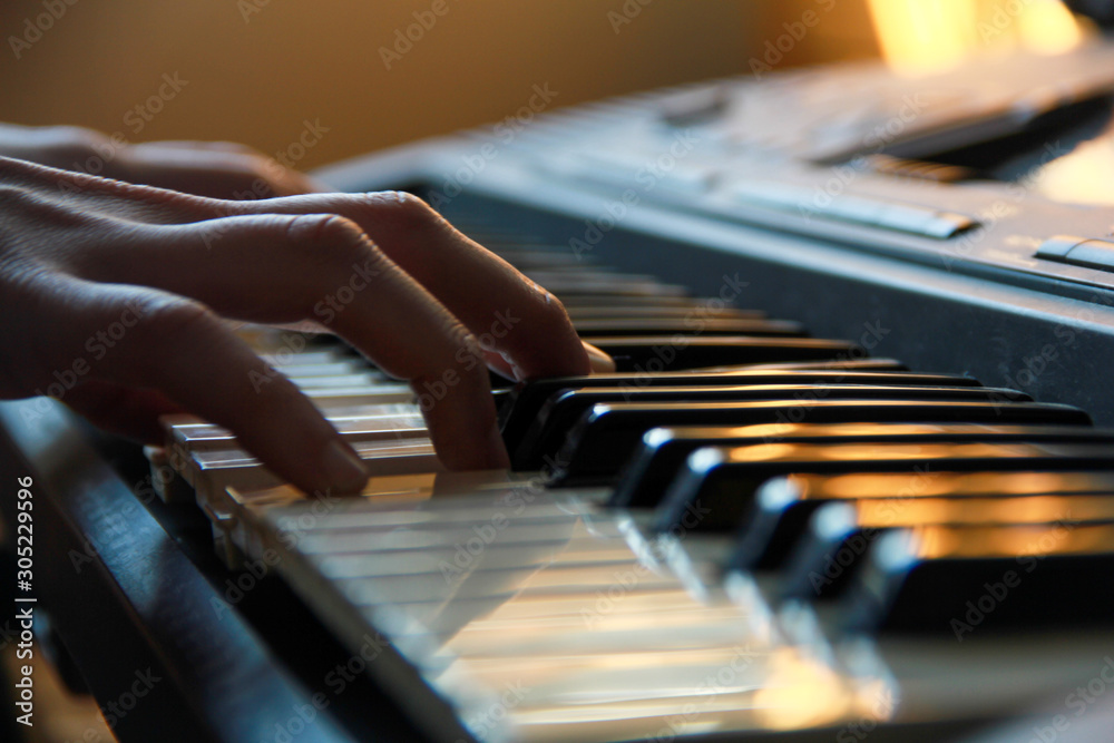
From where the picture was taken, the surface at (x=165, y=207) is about 10.1in away.
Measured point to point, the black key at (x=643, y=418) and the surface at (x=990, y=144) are 7.4in apart.
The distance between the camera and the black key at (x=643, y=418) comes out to 8.9in.
